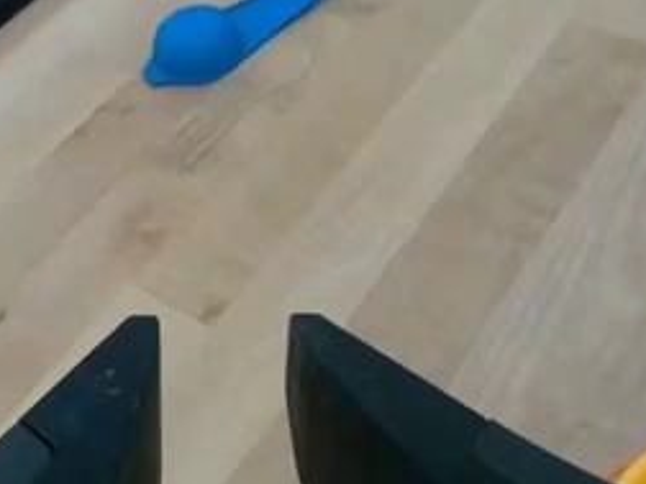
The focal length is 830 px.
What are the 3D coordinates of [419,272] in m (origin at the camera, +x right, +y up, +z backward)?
(0.038, -0.013, -0.369)

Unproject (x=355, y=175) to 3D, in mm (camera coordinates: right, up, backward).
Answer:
(13, 32, -406)

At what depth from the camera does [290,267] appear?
1.225ft

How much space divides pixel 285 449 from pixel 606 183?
0.186 metres

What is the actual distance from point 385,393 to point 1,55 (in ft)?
1.526

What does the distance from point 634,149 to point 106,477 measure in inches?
14.96

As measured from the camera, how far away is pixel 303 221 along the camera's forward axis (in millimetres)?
389

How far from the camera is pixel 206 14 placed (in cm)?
45.5

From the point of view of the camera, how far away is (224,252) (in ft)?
1.246

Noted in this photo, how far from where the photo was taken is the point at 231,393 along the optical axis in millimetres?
335

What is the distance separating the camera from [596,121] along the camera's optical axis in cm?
41.8

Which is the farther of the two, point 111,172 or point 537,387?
point 111,172

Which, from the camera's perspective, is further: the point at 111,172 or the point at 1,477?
the point at 111,172

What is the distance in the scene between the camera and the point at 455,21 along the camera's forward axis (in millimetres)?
472

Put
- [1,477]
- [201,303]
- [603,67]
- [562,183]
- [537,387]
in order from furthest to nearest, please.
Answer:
[603,67] > [562,183] > [201,303] > [537,387] > [1,477]

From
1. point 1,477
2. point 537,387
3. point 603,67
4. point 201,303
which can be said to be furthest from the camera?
point 603,67

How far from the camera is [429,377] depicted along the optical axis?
1.110 feet

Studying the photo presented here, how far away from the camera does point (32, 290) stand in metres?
0.369

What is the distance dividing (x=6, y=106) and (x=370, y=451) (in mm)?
429

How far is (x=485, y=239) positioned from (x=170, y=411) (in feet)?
0.503

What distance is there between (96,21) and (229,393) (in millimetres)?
274

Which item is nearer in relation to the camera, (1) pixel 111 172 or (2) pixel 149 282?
(2) pixel 149 282

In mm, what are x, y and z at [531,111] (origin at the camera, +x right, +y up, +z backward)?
(96, 63, -425)
